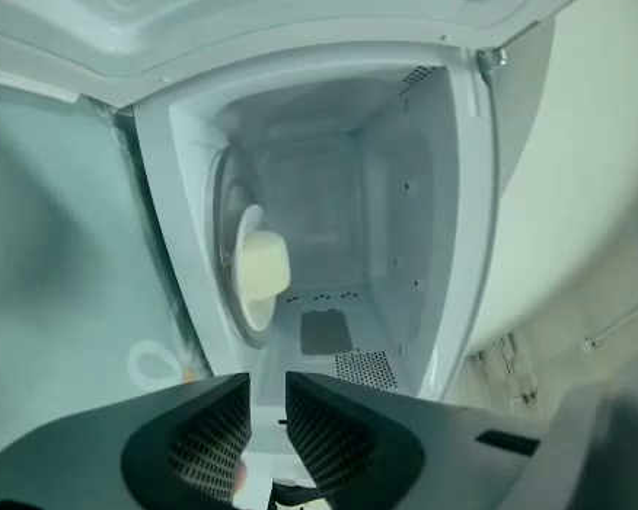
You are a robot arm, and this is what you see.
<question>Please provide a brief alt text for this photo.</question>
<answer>A sideways view, past a gripper's two dark jaws, into an open white appliance that resembles a microwave.</answer>
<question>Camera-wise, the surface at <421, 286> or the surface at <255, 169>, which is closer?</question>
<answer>the surface at <421, 286></answer>
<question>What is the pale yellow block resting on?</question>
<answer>A white plate</answer>
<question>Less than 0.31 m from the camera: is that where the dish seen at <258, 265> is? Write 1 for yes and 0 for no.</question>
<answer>1</answer>
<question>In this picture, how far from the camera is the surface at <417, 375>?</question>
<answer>0.207 m</answer>
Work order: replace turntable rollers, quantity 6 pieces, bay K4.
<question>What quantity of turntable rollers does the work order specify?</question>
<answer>6 pieces</answer>
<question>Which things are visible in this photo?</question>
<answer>The photo shows an open white appliance, a round turntable, a white plate, a pale yellow block, a pale surface and two dark gripper jaws.</answer>
